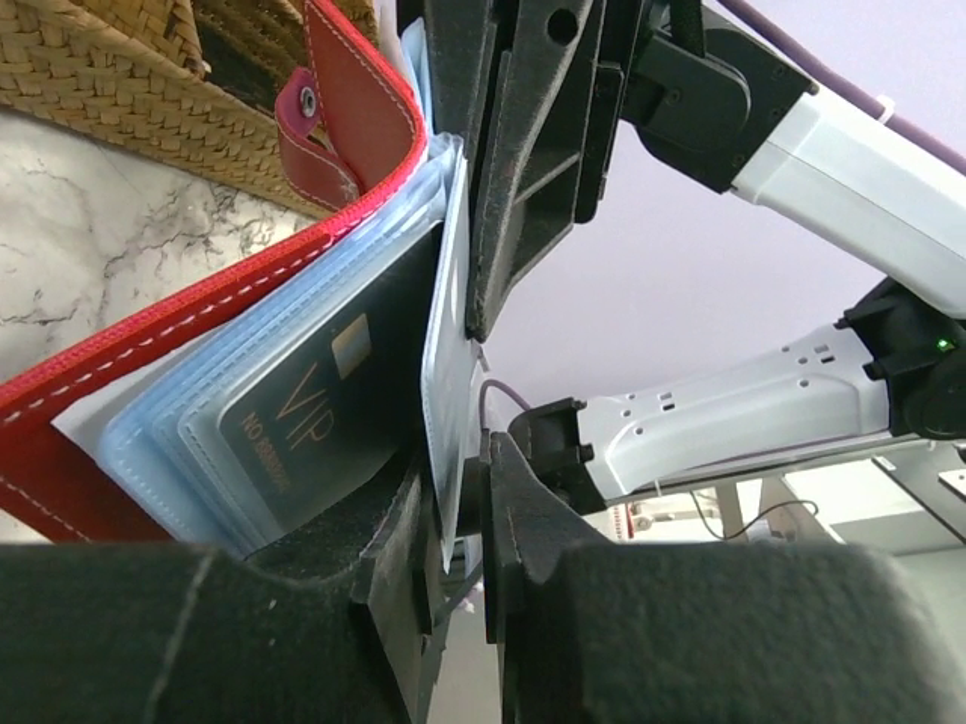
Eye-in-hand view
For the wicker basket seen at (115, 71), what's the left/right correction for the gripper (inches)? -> 4.8 in to the left
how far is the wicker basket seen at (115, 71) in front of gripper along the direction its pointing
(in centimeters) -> ~12.8 cm
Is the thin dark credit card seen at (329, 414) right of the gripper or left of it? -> left
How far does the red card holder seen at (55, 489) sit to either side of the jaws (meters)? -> 0.053 m to the left
